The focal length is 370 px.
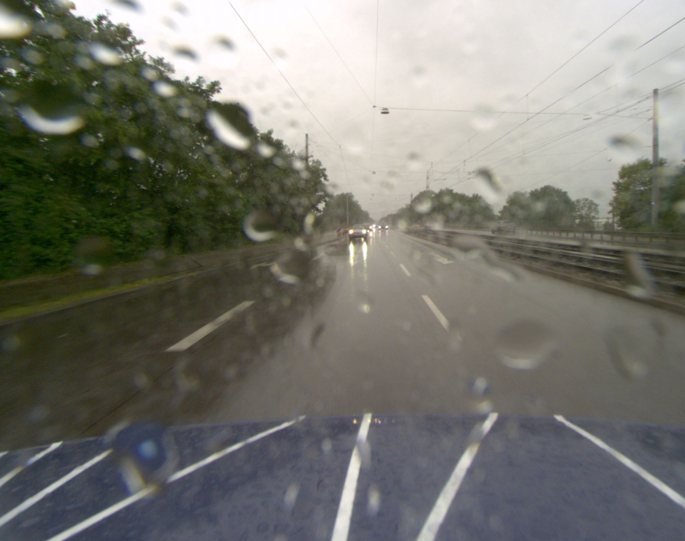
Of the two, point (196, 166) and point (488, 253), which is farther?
point (196, 166)

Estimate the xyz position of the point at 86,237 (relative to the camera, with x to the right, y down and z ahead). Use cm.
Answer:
(-900, -122, 1381)

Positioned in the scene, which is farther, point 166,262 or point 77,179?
point 166,262

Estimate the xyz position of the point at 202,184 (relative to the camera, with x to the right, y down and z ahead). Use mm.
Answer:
(-7165, -4529, 19492)

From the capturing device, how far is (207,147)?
27323 millimetres

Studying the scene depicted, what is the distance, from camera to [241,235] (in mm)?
23650

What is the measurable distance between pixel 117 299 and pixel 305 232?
102ft

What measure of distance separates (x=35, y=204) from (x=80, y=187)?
4.00 meters

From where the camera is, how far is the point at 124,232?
586 inches

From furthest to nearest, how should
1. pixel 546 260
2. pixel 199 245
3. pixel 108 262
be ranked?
1. pixel 199 245
2. pixel 108 262
3. pixel 546 260

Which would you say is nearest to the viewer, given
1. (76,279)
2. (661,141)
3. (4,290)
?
(4,290)

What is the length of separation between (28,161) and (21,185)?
186 centimetres

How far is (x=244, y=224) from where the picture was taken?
23488mm

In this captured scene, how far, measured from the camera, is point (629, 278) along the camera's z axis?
913cm

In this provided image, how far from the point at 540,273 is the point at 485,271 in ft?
5.63

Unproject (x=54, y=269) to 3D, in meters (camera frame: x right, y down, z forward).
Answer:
(-8.97, -0.12, 12.45)

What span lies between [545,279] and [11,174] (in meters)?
15.0

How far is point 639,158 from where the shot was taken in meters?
35.0

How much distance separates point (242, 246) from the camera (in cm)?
2392

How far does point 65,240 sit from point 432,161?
105 ft

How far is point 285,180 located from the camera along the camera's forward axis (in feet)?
104

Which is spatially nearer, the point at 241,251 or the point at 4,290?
the point at 4,290

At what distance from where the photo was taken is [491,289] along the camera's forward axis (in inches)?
339
